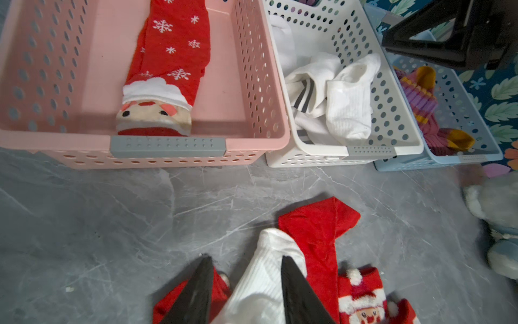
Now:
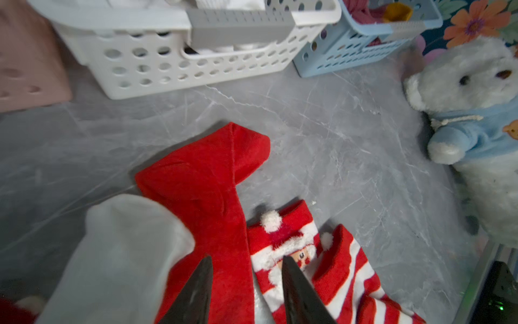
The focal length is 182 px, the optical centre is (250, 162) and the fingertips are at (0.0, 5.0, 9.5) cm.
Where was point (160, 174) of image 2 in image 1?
[294, 221]
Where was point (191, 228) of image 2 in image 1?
[306, 263]
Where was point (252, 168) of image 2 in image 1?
[342, 232]
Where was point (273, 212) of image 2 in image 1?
[356, 270]
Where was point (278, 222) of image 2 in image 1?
[359, 279]
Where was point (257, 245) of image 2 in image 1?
[342, 292]
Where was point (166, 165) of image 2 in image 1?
[296, 216]
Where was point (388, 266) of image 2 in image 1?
out of view
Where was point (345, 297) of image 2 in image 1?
out of view
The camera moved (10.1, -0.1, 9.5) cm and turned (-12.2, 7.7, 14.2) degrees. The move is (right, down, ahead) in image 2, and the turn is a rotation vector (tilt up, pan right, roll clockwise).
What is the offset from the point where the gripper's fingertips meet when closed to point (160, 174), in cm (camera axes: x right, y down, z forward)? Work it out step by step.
Same point in image 1: (294, 221)
Lens distortion: small
Without the rotation = (294, 221) rotated by (12.2, -7.7, -14.2) degrees = (275, 171)
Shift in x = 275 - 160 = 115 px
Pixels from centre = 275 - 250 = 25 px
Depth = (focal length * move right - pixels from centre * move ahead) / shift = (182 * 10.1 - 25 * 9.5) / 115 = (1838.2 - 237.5) / 115 = 1600.7 / 115 = 13.9 cm
Right of the camera = (x - centre x) * depth / focal length = (160 - 250) * 13.9 / 182 = -6.9 cm
Down from the camera = (y - centre y) * depth / focal length = (174 - 162) * 13.9 / 182 = 0.9 cm
From the fingertips = (right, down, depth) - fingertips = (-6.9, 0.9, 13.9) - (0.0, 5.0, 9.5) = (-6.9, -4.1, 4.4) cm
If I closed now, would that point be between the fingertips? no
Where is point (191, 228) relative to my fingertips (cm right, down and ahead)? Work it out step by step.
Same point in image 1: (306, 263)
Lens distortion: small
Without the rotation = (306, 263) rotated by (12.2, -7.7, -14.2) degrees = (293, 203)
Shift in x = 293 - 191 = 102 px
Pixels from centre = 293 - 250 = 43 px
Depth = (focal length * move right - pixels from centre * move ahead) / shift = (182 * 10.1 - 43 * 9.5) / 102 = (1838.2 - 408.5) / 102 = 1429.7 / 102 = 14.0 cm
Right of the camera ~ -4.5 cm
Down from the camera ~ 4.7 cm
From the fingertips = (right, down, depth) - fingertips = (-4.5, 4.7, 14.0) - (0.0, 5.0, 9.5) = (-4.5, -0.3, 4.5) cm
If I closed now, would that point be between the fingertips? no
